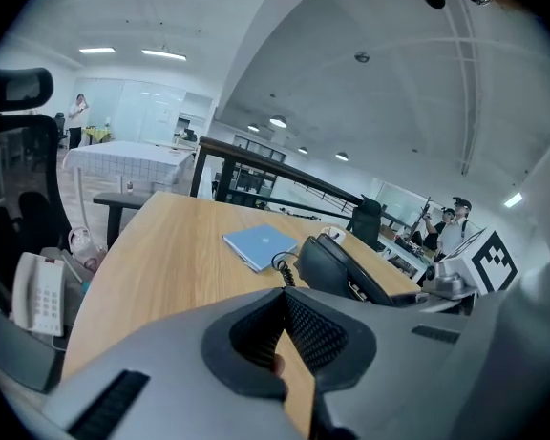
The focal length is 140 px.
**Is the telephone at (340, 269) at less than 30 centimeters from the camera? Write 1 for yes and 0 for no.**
1

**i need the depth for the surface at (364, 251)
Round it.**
I'd say 73 centimeters.

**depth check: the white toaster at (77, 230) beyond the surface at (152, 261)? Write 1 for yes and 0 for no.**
I don't see a white toaster.

